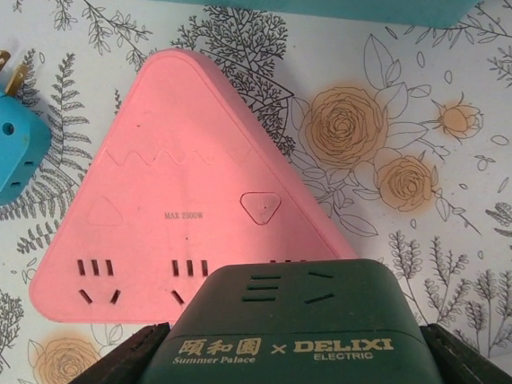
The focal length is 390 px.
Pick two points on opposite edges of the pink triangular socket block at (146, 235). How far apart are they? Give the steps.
Actual size ~ 12.9 cm
Endpoints: (41, 313), (273, 142)
Size in pixels = sqrt((273 - 41)**2 + (313 - 142)**2) = 288 px
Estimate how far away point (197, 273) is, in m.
0.165
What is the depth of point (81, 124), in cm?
19.4
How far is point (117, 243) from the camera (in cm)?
16.2
